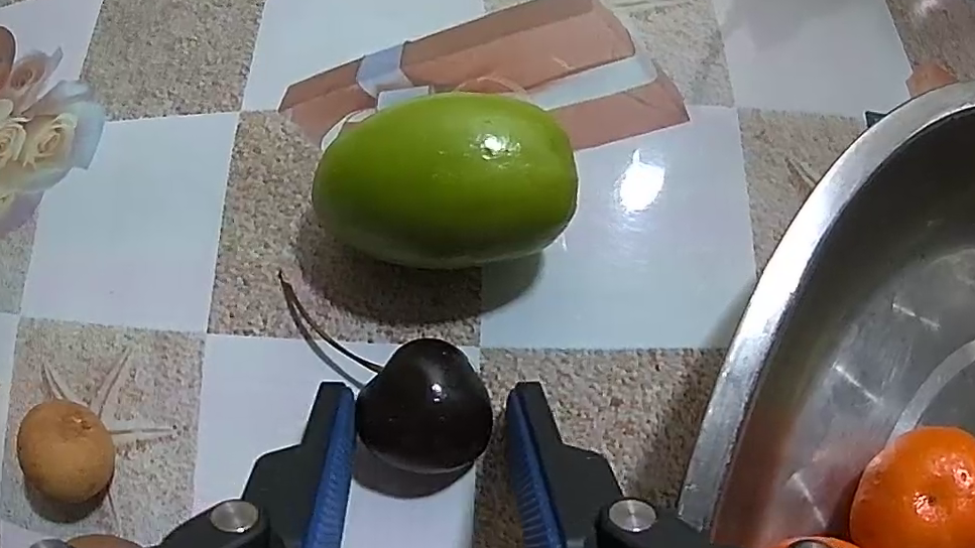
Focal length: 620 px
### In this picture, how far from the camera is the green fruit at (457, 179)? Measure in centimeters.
11cm

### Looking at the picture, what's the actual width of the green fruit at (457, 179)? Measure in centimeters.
3cm

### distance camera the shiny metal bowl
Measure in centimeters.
12cm

